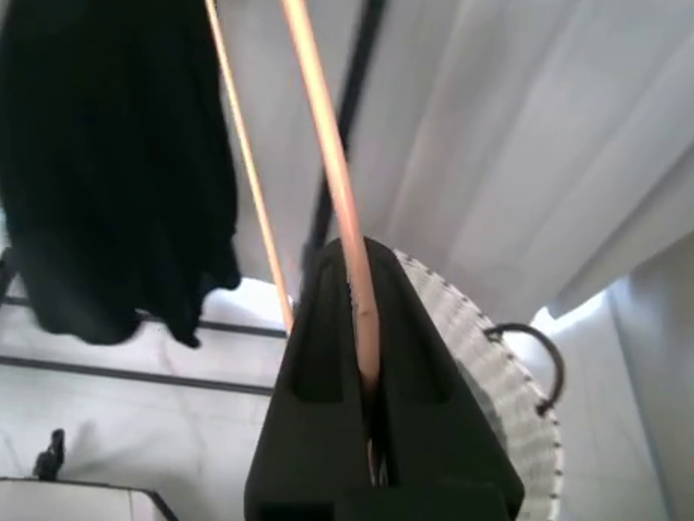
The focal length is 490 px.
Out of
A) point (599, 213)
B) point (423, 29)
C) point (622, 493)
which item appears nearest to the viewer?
point (423, 29)

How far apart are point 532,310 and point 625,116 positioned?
0.595 metres

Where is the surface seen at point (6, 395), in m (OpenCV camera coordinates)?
(-0.723, 0.287, 0.972)

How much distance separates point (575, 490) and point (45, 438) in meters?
1.195

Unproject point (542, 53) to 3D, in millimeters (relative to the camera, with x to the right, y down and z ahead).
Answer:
(267, -284, 687)

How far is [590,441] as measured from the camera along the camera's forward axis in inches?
48.95

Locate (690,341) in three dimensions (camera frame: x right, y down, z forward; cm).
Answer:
(81.7, 19.3, 121.0)

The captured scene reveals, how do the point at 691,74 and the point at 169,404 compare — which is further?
the point at 169,404

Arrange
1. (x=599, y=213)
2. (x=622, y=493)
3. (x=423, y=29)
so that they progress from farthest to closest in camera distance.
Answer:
(x=622, y=493) → (x=599, y=213) → (x=423, y=29)

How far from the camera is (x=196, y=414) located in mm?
1049

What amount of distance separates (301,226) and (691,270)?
94.8 cm

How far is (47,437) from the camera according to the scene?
954 mm

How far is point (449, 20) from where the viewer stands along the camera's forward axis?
656mm

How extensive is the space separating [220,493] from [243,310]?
1.348ft

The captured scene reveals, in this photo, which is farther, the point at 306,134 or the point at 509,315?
the point at 509,315

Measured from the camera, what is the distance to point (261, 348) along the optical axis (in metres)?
1.151

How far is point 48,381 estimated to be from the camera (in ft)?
3.296

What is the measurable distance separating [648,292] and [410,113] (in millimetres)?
955

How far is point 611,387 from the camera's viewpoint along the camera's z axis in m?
1.326

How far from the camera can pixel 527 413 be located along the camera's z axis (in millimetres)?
771

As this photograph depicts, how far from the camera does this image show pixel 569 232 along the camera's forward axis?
0.978 metres

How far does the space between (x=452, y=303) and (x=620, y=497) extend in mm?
777
